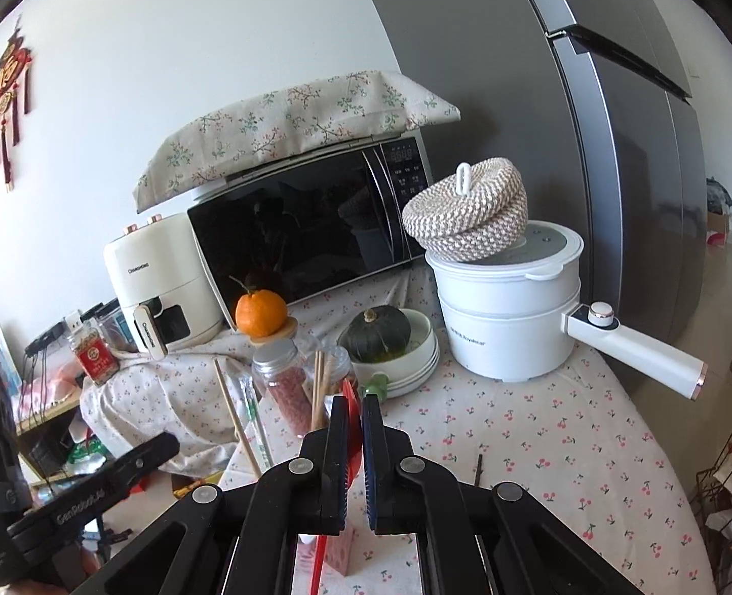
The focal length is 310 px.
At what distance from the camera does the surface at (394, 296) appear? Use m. 0.668 metres, roughly.
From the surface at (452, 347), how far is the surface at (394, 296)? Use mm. roughly 225 millimetres
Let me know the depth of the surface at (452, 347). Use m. About 0.471 metres.
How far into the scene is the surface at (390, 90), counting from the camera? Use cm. 48.7 centimetres.
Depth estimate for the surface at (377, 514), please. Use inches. 2.4 inches from the camera.
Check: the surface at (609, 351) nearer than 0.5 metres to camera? Yep.
